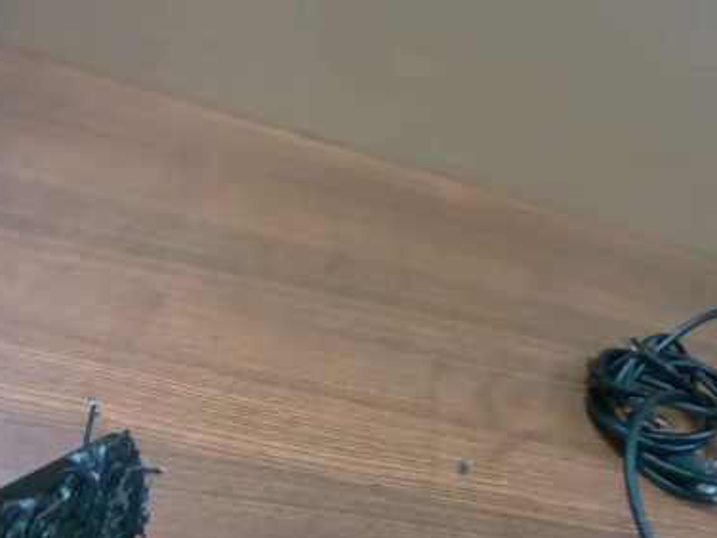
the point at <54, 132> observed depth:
49.9 centimetres
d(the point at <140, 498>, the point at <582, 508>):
28.0 centimetres
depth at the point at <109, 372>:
32.2 centimetres
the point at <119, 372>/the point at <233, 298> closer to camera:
The point at <119, 372>
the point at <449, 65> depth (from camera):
57.0 centimetres
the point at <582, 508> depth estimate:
31.8 centimetres
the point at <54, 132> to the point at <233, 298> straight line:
22.3 centimetres
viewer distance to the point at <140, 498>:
10.2 centimetres
